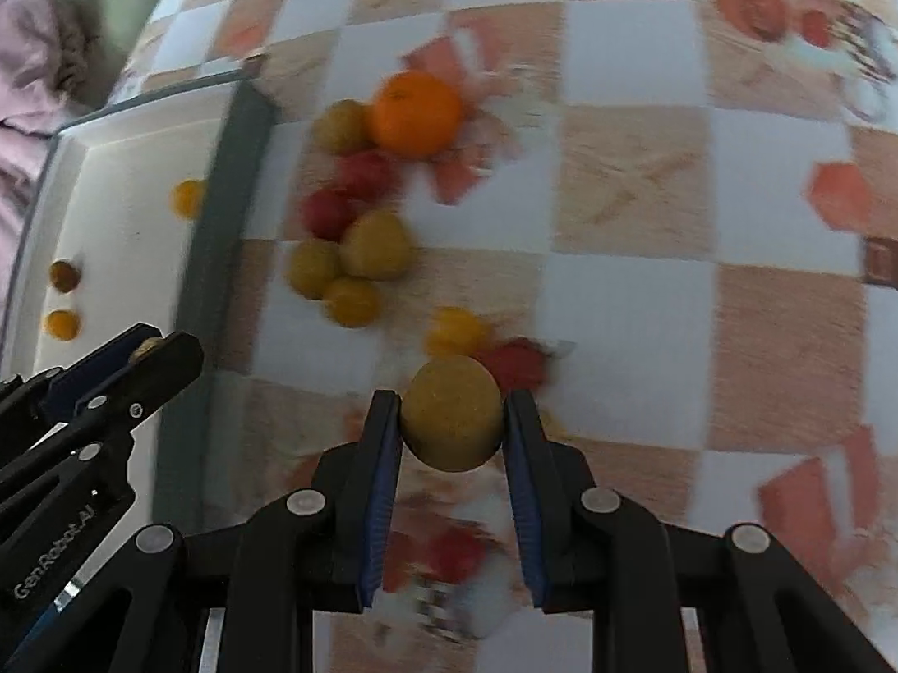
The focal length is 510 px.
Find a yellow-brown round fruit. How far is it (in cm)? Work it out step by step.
Location: (450, 402)
Endpoints: (451, 356), (451, 471)
Span in pixels = 471 - 356 = 115 px
True span ≈ 2.6 cm
Distance = focal length × true span / span in pixels = 510 × 2.6 / 115 = 11.5 cm
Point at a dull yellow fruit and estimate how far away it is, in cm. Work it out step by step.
Location: (377, 247)
Endpoints: (341, 244), (413, 244)
Span in pixels = 413 - 341 = 72 px
True span ≈ 2.9 cm
Distance = focal length × true span / span in pixels = 510 × 2.9 / 72 = 20.5 cm
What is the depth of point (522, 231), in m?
0.194
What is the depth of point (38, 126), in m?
0.459
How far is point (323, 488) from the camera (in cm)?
8.1
